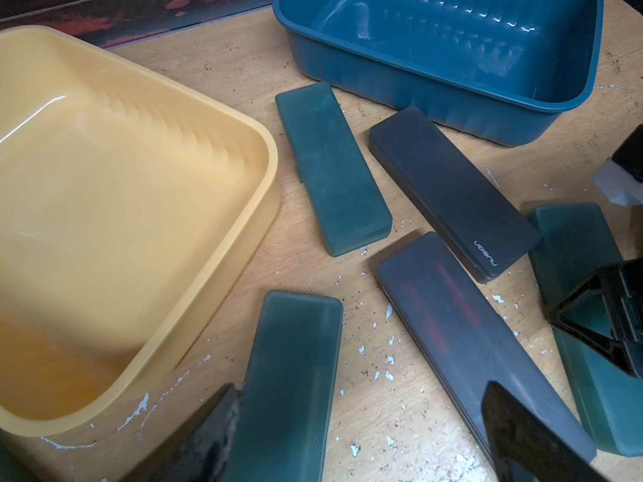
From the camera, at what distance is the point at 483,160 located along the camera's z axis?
29.6 centimetres

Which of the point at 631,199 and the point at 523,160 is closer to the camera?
the point at 631,199

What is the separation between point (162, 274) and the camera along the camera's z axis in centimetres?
27.1

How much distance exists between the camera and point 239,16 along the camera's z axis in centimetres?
42.2

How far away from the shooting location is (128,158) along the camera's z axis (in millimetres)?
323

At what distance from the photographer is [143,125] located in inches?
13.05

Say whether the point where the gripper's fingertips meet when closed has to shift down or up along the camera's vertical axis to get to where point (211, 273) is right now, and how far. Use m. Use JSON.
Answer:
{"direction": "up", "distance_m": 0.030}

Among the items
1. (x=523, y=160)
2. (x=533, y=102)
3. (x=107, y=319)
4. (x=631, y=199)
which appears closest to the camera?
(x=631, y=199)

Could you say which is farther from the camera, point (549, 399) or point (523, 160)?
point (523, 160)

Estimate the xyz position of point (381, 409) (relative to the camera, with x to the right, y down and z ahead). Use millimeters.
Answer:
(51, 131, 218)

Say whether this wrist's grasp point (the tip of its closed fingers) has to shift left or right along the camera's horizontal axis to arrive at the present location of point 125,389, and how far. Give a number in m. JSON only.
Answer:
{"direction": "left", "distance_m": 0.128}

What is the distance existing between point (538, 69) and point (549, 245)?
262 mm

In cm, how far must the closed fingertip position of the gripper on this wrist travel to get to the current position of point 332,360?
12.9

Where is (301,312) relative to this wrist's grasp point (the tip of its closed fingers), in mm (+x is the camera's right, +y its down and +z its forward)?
(-27, 5, 135)

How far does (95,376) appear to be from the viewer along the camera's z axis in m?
0.237

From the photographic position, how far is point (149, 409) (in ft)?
0.773

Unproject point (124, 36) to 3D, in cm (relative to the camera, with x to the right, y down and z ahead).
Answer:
(-27.1, -26.8, 41.7)

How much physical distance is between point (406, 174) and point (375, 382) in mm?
185

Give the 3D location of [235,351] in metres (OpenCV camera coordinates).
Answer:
(-0.074, 0.091, 0.247)

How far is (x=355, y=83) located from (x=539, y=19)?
0.950 ft

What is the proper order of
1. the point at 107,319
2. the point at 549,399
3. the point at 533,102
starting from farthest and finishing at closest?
the point at 107,319 > the point at 533,102 > the point at 549,399

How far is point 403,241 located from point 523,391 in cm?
15.1

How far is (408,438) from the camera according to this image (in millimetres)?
208

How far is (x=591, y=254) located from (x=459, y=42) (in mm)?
315

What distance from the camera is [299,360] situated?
0.219m

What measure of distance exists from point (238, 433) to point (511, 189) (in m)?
0.339

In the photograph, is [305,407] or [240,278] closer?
[305,407]
